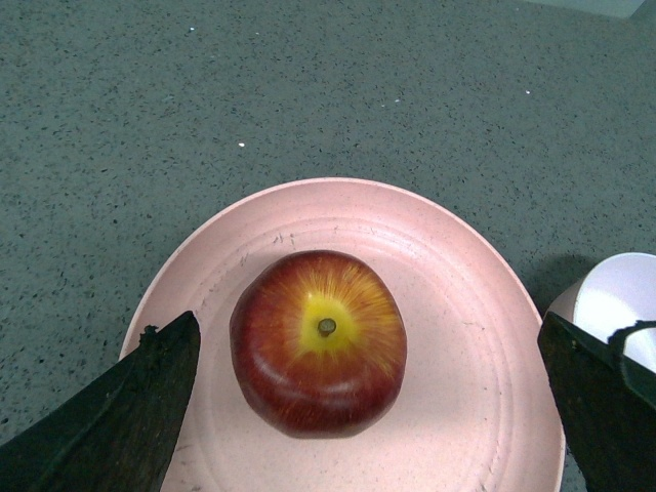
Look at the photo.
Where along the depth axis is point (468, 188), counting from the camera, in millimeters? Approximately 300 mm.
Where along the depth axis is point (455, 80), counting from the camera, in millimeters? Approximately 345 mm.
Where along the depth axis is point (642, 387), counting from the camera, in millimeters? Approximately 73 mm.
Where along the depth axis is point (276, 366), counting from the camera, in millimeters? Approximately 152 mm.
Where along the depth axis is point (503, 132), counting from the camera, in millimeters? Approximately 331 mm.
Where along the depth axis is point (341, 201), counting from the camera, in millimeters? Approximately 245 mm.
